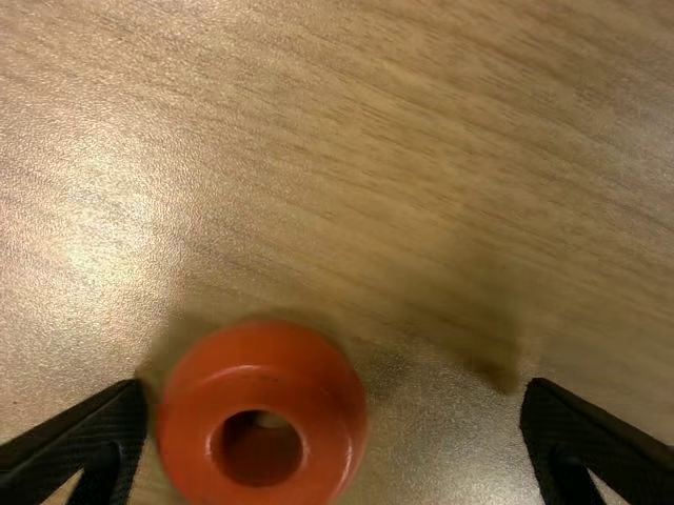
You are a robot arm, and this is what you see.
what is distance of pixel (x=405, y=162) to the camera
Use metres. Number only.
0.085
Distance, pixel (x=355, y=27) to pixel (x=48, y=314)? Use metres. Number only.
0.090
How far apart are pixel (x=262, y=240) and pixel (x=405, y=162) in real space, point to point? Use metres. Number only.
0.034
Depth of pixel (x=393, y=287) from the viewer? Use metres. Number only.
0.091
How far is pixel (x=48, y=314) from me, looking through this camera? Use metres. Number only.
0.090
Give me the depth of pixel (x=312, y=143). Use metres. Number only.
0.084
